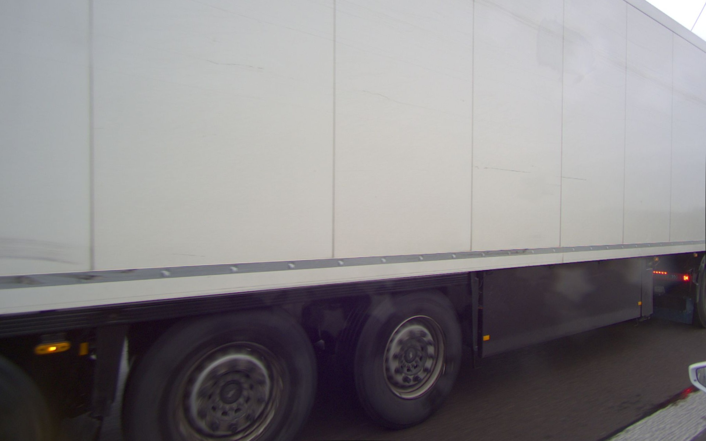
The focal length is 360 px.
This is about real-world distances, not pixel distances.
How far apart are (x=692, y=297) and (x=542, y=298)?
331 cm

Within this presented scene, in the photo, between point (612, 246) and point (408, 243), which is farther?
point (612, 246)

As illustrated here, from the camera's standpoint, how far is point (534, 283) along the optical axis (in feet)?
10.7

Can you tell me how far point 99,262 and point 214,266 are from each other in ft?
1.62

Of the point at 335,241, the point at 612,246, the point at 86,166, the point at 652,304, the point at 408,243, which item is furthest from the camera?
the point at 652,304

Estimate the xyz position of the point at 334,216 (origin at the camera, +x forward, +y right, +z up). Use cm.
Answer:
(220, -13, 4)

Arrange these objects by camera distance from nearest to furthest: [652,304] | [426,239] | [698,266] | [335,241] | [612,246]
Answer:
[335,241] → [426,239] → [612,246] → [652,304] → [698,266]

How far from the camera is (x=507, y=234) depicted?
3127 millimetres

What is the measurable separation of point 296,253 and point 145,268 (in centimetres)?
75

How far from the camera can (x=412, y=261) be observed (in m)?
2.51

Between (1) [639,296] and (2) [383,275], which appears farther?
(1) [639,296]

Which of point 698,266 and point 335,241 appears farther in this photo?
point 698,266

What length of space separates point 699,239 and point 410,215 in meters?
5.40

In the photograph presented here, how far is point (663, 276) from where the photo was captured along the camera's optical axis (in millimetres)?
4685

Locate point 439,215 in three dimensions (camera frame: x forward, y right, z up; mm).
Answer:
(2681, 625, 57)

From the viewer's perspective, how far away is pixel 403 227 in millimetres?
2457

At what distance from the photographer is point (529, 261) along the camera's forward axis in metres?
3.07

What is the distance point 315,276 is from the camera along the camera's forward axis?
2.15 meters

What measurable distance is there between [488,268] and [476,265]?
225mm

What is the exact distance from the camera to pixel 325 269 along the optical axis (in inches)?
82.8

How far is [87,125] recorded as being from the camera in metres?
1.60

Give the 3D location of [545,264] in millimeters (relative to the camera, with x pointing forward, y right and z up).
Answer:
(3265, 1709, -361)

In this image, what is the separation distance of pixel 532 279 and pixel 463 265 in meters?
1.07
